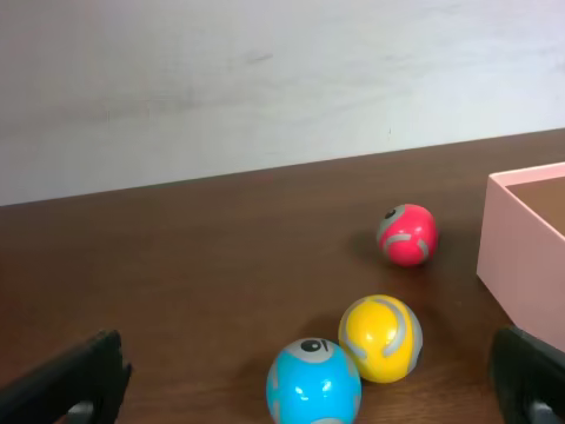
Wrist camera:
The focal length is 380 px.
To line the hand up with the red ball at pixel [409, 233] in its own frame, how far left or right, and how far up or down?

Right by 8.8 cm, down by 9.8 cm

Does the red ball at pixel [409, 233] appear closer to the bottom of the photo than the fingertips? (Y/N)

N

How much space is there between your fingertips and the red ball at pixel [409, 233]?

Around 26.8 cm

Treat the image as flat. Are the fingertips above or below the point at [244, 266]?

Below

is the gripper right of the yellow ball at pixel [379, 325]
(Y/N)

N

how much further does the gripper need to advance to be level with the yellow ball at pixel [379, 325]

Around 12.1 cm

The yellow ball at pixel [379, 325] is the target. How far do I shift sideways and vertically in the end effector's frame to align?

Right by 4.4 cm, down by 10.4 cm

